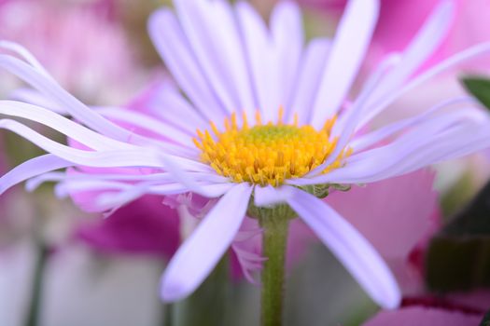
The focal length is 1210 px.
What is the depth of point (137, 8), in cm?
15.8
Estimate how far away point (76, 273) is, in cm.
16.8
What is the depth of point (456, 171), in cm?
14.2
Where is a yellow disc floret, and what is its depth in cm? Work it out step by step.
Location: (267, 151)
Edges: (198, 147), (349, 151)
Apparent size = √((349 - 198)² + (151 - 147)²) = 151 px
True size ≈ 1.5 cm
Depth = focal length · true size / apparent size = 1210 · 1.5 / 151 = 12.0 cm
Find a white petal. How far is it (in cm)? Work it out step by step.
Location: (348, 248)
Edges: (293, 188), (399, 304)
Apparent size = √((399 - 293)² + (304 - 188)²) = 157 px
True size ≈ 1.1 cm
Depth = focal length · true size / apparent size = 1210 · 1.1 / 157 = 8.5 cm
